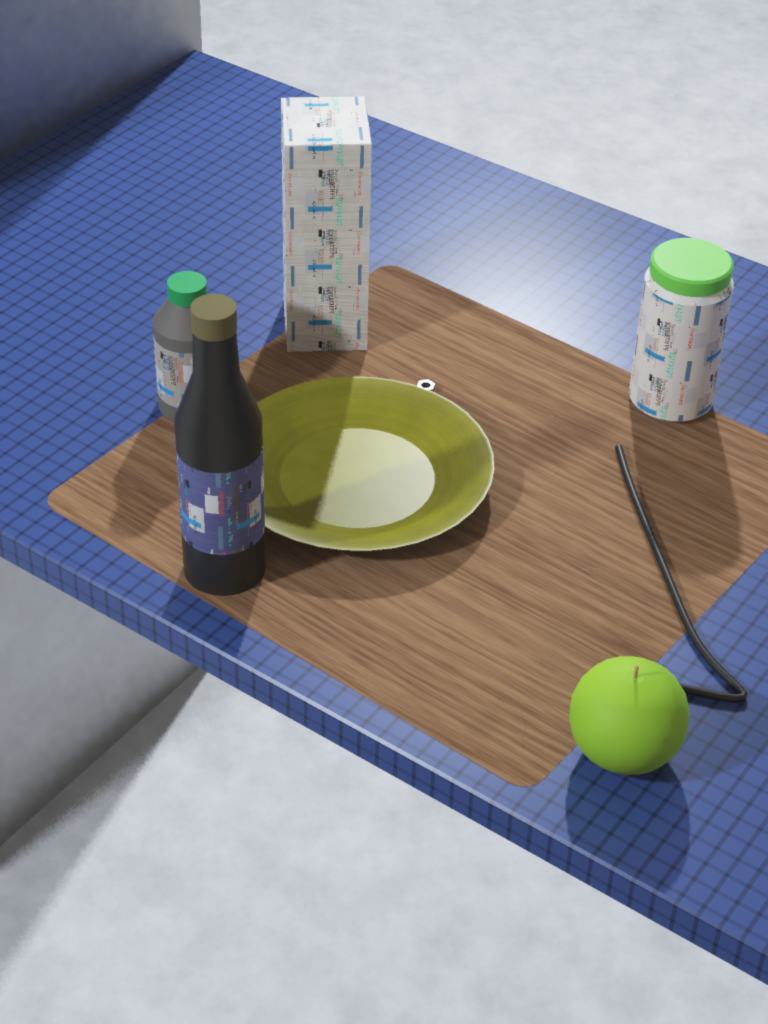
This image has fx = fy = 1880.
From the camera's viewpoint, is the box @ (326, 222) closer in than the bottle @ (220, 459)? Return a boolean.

False

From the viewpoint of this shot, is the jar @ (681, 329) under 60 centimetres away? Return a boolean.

False

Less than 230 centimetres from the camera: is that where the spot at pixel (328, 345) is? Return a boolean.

True

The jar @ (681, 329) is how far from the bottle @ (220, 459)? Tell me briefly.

Close to 40 centimetres.

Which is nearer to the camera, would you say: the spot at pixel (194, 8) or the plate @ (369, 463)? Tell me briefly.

The nearer one is the plate @ (369, 463).

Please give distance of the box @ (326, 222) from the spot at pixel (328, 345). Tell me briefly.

Close to 12 centimetres.

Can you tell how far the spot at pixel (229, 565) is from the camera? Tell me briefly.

Maybe 133 centimetres.

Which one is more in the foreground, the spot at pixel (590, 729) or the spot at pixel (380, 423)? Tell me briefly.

The spot at pixel (590, 729), I think.

